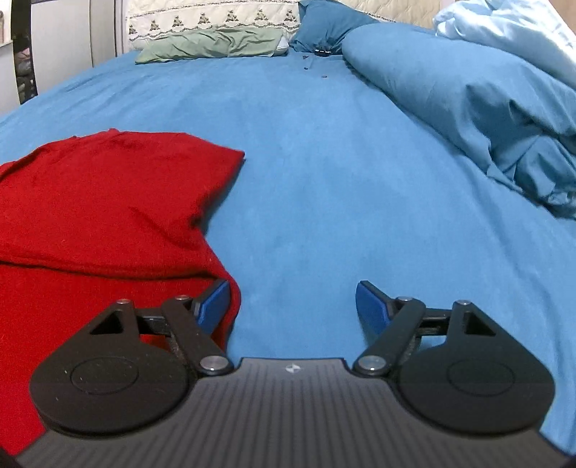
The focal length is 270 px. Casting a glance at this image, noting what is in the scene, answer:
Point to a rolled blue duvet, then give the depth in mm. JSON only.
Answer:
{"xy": [468, 119], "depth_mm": 273}

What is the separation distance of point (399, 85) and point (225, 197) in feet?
1.391

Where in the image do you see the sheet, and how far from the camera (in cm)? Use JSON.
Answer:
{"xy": [324, 180], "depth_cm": 22.7}

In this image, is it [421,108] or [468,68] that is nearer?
[468,68]

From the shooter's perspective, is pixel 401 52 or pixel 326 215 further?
pixel 401 52

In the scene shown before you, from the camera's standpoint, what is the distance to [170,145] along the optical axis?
248 millimetres

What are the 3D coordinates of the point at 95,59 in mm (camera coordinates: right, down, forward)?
(-1225, -1061, 1062)

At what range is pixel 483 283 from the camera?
0.151 m

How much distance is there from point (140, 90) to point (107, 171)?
41.5 centimetres

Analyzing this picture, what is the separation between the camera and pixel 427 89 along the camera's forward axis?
341mm

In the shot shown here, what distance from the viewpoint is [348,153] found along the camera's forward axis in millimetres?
270

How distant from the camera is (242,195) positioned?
0.203m

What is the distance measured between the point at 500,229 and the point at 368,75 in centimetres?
57.5

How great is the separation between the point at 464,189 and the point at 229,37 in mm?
1084

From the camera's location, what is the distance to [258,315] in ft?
0.428

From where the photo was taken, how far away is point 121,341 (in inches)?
2.32

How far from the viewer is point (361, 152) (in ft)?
0.900

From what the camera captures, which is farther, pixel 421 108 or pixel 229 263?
pixel 421 108

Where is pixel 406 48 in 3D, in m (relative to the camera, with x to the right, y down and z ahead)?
(0.228, -0.363, 0.412)

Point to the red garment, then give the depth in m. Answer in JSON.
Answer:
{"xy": [101, 202], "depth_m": 0.177}
